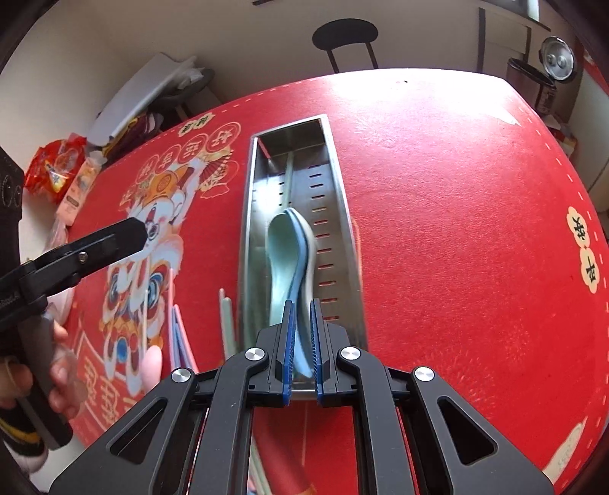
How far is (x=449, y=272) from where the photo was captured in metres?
0.18

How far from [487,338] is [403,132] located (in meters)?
0.25

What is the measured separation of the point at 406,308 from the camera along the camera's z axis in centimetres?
17.7

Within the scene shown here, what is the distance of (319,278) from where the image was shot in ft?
0.69

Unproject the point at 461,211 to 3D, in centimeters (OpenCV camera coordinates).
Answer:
(16.0, -4.1, 19.2)

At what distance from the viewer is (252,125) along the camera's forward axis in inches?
13.72

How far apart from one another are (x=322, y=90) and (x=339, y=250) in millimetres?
310

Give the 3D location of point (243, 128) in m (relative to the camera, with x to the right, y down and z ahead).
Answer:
(-0.097, -0.214, 0.354)

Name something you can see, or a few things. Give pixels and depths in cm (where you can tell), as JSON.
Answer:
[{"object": "white spoon", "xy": [311, 248]}, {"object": "long steel tray", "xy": [336, 190]}, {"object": "mint spoon", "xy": [281, 248], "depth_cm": 20.8}, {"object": "blue spoon", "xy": [297, 234]}]

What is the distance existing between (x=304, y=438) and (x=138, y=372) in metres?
0.23

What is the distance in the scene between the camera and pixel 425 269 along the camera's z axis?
0.18 metres

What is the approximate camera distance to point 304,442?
15.4cm

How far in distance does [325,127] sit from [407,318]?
8.27 inches

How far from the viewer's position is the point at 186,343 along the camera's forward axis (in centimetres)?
21.9

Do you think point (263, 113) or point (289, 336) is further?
point (263, 113)

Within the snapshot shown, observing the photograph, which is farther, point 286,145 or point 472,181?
point 286,145

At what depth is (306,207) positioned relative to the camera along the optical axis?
0.25 metres

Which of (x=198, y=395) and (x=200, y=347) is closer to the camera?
(x=198, y=395)
